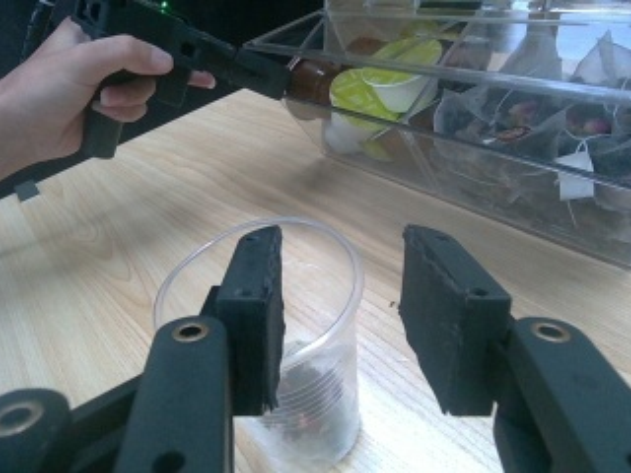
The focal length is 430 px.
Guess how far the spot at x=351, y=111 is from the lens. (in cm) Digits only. 30.2
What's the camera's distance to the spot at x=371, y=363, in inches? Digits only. 8.6
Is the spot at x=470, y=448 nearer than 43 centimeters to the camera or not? Yes.
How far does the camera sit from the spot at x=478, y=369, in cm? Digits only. 7.6
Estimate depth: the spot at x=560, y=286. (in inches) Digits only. 9.3
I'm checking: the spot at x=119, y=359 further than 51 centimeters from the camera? No.
